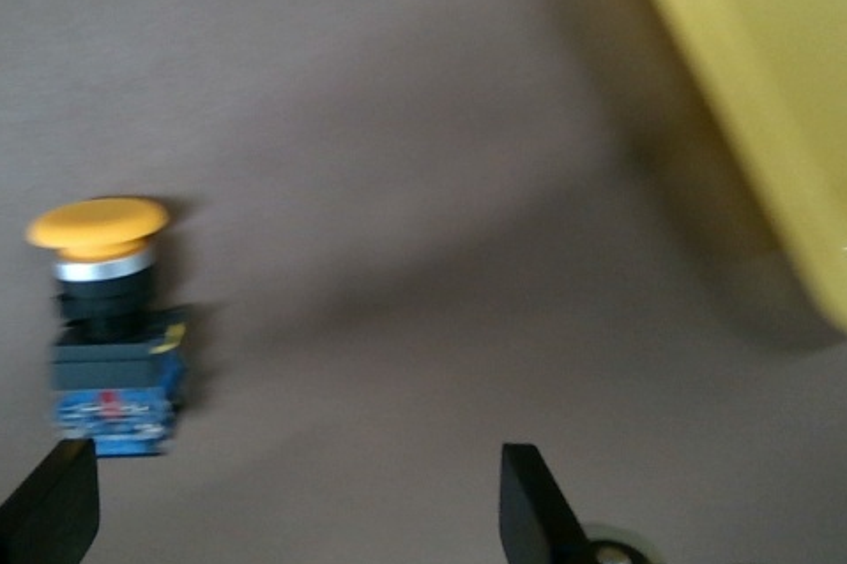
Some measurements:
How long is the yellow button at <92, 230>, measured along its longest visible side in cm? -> approx. 3.8 cm
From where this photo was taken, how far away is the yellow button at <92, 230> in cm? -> approx. 19.9 cm
